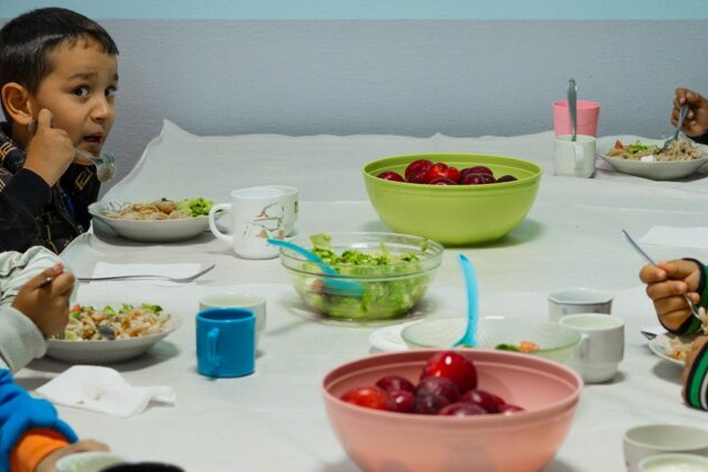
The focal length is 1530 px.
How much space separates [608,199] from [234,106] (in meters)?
1.35

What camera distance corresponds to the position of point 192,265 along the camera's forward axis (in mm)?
2759

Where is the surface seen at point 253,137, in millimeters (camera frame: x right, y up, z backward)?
(-265, 261, -4088)

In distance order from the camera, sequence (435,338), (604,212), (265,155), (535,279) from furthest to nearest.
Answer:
(265,155) → (604,212) → (535,279) → (435,338)

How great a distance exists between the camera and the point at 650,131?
13.9 ft

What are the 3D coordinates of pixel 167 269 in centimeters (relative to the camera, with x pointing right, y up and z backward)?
(-33, -6, -275)

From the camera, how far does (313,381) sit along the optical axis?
6.89 feet

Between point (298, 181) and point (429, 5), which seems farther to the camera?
point (429, 5)

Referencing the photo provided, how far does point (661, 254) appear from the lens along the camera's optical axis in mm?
2786

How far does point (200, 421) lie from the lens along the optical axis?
75.9 inches

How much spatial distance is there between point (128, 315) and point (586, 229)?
1095 millimetres

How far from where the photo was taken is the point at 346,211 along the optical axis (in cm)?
319

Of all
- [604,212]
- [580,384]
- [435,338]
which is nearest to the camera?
[580,384]

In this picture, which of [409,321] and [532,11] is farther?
[532,11]

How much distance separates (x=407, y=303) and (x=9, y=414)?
2.81 ft

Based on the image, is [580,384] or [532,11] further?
[532,11]

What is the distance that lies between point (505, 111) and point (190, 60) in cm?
88

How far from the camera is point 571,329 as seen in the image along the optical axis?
2.08 meters

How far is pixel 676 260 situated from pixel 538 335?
0.36 m

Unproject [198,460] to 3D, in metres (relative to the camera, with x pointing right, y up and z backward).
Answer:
(-0.18, -0.26, -1.78)

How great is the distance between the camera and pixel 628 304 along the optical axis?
8.18 feet

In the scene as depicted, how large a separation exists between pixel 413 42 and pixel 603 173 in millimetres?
851

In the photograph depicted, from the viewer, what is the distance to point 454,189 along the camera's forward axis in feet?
9.31
